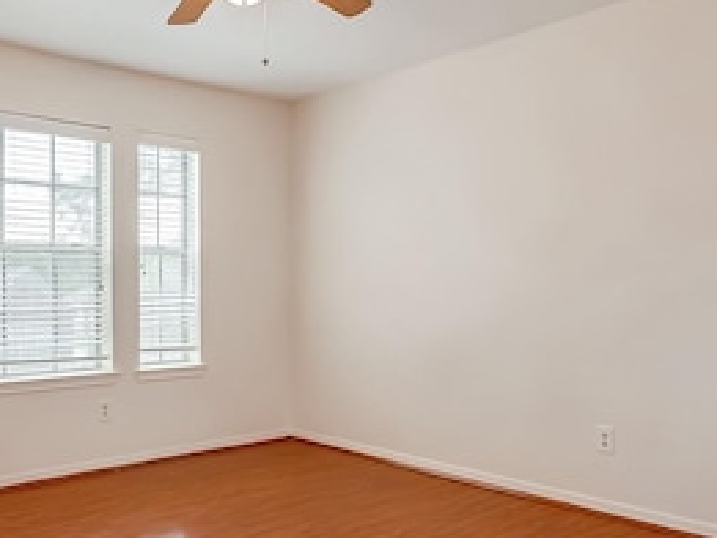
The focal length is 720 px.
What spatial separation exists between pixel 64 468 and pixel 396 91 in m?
3.36

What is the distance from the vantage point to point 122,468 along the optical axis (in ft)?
15.1

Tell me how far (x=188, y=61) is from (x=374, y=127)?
1.40 m

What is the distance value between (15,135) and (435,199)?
271 centimetres

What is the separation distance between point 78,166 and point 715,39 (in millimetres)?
3634

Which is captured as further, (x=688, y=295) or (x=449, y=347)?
(x=449, y=347)

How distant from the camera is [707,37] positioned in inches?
147

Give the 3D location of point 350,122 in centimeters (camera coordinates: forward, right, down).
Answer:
(538, -10, -108)

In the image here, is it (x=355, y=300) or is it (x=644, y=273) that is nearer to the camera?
(x=644, y=273)

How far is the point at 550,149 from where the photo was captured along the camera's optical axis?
430 cm

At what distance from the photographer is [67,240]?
4.48 m

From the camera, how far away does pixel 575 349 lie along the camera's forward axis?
4180 millimetres

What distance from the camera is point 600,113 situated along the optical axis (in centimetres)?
410

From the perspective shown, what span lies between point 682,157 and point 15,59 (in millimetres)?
3772

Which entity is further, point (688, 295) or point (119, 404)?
point (119, 404)

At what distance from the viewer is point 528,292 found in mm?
4372

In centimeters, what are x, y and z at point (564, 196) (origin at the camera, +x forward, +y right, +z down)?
(424, 112, -40)

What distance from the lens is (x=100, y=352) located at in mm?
4625

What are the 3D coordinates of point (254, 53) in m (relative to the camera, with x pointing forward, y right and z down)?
(4.46, -0.68, -1.34)

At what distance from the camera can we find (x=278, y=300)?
5.70m

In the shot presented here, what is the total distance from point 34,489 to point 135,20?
2.80 meters
